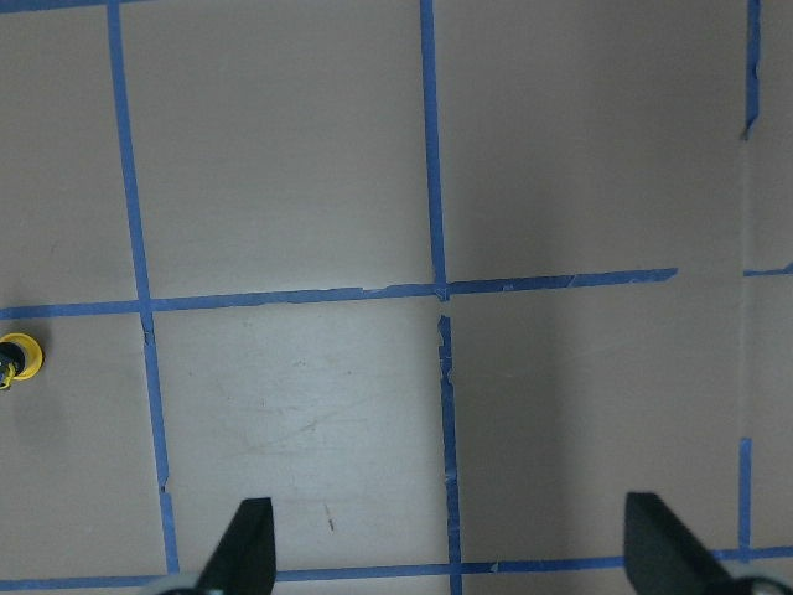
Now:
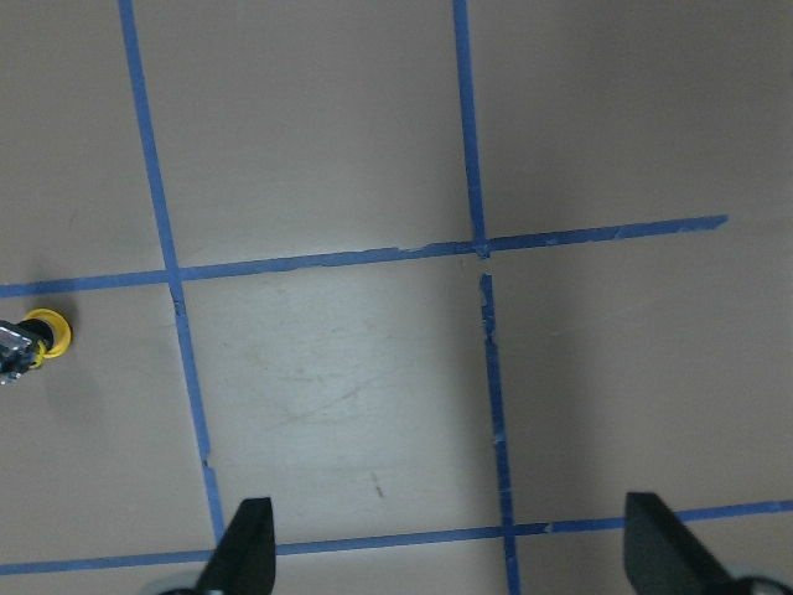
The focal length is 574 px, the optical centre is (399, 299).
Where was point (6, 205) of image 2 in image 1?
out of view
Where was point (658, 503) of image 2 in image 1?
on the gripper
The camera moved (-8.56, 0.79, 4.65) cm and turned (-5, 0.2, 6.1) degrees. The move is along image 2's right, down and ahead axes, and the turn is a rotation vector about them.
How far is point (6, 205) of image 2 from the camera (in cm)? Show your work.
Same point in image 1: out of view, so can't triangulate
Estimated depth: about 41.3 cm
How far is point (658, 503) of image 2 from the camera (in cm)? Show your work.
Same point in image 1: it moves with the camera, so can't triangulate
Estimated depth: about 13.6 cm
